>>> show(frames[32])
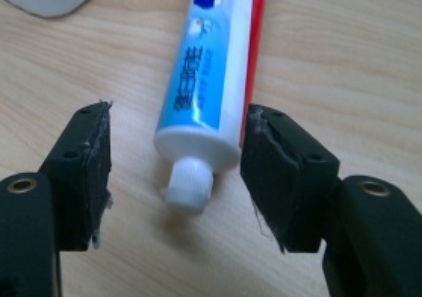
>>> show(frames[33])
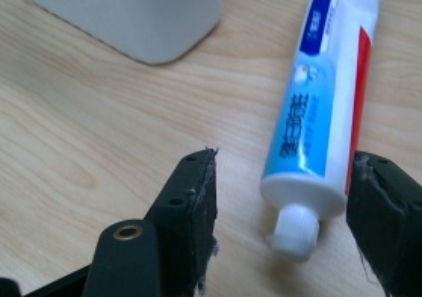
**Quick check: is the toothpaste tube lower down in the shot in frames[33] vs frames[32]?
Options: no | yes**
yes

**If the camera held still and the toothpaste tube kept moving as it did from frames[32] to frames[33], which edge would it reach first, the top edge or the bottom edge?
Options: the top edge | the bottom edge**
the bottom edge

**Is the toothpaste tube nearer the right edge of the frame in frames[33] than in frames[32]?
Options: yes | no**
yes

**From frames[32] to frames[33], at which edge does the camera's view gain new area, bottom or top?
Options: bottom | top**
top

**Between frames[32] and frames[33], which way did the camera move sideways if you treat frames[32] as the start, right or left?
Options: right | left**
left

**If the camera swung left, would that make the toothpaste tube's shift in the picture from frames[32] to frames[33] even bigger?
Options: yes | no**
yes

